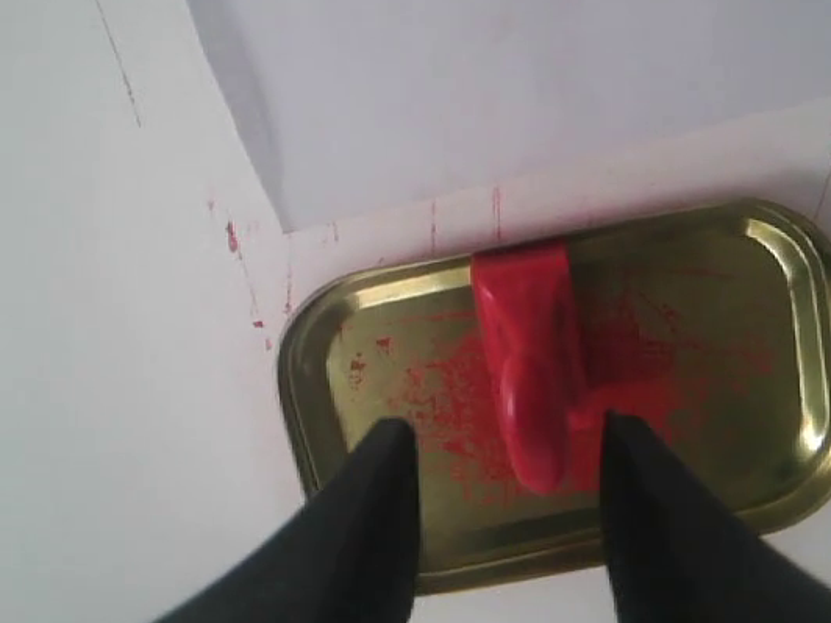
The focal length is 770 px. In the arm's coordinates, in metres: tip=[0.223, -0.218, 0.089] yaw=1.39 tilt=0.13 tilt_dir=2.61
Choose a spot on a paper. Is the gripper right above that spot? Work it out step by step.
Paper: pixel (397, 64)
Spot straight below the gripper: (500, 403)
Offset right in the image: about -0.022 m
Offset up in the image: about 0.062 m
Image right, in the arm's axes = (cos(yaw), sin(yaw)) = (cos(1.39), sin(1.39)) = (0.180, 0.984)
Image up, in the arm's axes = (-sin(yaw), cos(yaw)) = (-0.984, 0.180)
Move = offset right * image right + offset up * image up = -0.022 * (0.180, 0.984) + 0.062 * (-0.984, 0.180) = (-0.065, -0.010) m
Target = tip + move = (0.223, -0.218) + (-0.065, -0.010) = (0.158, -0.228) m
Length of the move = sqrt((-0.065)^2 + (-0.010)^2) = 0.066 m
Lined up (within 0.02 m)? 0.066 >= 0.02, so no
